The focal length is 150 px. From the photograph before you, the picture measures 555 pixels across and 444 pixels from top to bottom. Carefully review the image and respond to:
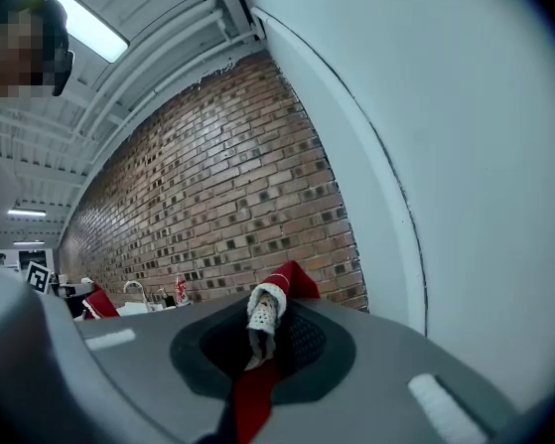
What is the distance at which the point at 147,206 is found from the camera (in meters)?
0.875

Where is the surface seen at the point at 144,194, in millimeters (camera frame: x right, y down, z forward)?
(-1008, -208, 890)

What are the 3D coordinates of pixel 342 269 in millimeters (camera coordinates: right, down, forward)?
(290, 214, 635)

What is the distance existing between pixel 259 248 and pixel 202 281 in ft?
1.334

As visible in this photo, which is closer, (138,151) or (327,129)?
(327,129)

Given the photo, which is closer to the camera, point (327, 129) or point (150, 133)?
point (327, 129)

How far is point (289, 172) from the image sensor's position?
69.5 cm

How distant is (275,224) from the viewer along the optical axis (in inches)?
27.50

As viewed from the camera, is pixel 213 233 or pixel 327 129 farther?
pixel 213 233

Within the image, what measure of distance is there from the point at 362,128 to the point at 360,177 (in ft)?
0.539

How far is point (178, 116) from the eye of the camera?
0.863 metres

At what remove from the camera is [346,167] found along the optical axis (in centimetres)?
47.6

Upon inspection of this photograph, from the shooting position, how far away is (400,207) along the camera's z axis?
0.234 meters

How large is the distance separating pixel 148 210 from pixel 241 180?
2.540ft

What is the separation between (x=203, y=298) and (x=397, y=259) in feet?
3.022

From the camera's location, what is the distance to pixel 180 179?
81.9 centimetres

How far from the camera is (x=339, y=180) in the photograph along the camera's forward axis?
613 mm
